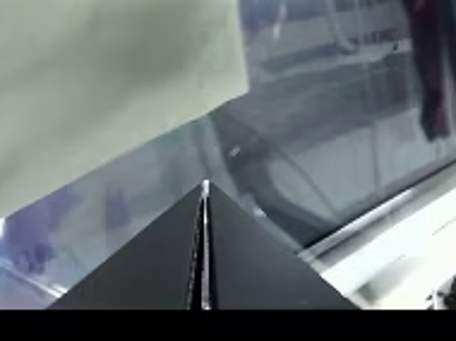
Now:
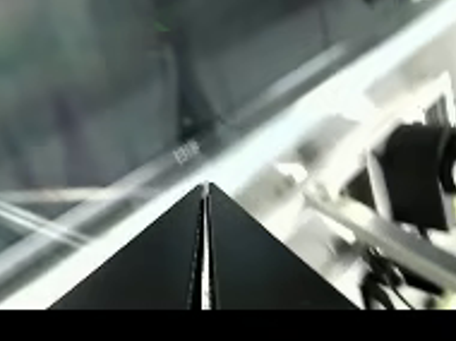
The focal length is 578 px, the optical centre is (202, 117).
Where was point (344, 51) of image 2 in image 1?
[416, 191]
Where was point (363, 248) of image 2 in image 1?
out of view
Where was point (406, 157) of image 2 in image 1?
out of view
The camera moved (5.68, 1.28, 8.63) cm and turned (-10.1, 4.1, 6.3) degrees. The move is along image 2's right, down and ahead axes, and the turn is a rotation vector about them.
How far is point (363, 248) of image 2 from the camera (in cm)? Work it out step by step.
In image 1: out of view, so can't triangulate
Depth ≈ 70.9 cm
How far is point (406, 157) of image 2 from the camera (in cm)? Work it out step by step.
In image 1: out of view, so can't triangulate
Depth ≈ 69.8 cm
